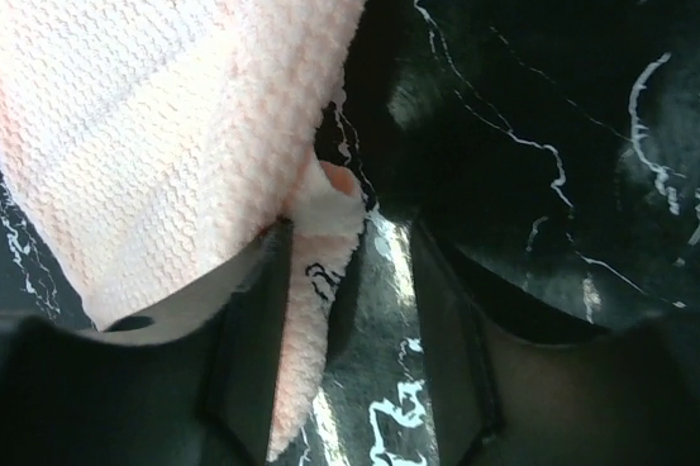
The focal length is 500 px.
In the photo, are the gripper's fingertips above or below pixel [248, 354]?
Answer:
Above.
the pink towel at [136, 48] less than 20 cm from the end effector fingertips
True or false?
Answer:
True.
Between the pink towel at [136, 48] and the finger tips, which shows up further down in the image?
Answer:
The finger tips.
